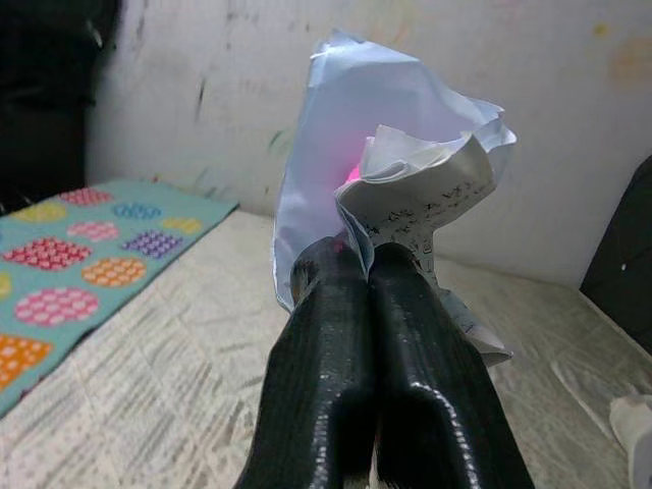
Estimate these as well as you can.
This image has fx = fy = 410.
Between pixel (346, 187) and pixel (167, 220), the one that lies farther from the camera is pixel (167, 220).
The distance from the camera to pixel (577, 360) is 95 cm.
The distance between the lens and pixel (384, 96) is 11 cm.
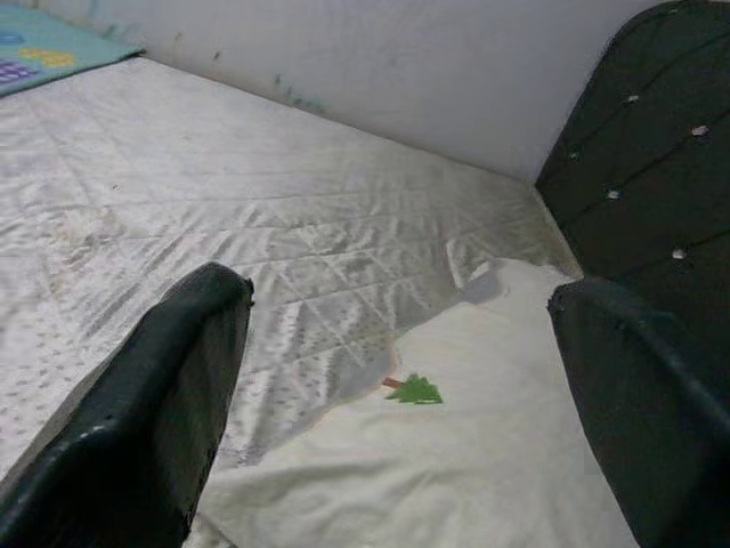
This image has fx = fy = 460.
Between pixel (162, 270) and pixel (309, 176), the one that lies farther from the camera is pixel (309, 176).
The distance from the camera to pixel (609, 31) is 115 cm.
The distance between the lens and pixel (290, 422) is 50 cm.
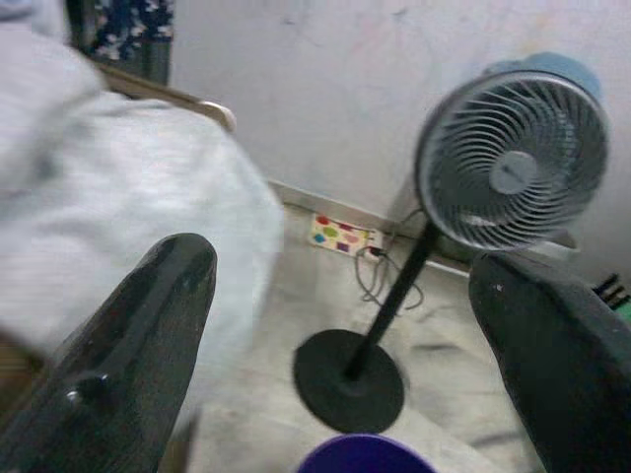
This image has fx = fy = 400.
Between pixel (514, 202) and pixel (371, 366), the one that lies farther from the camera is pixel (371, 366).
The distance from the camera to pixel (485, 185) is 56 cm.
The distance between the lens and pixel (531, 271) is 8 cm.
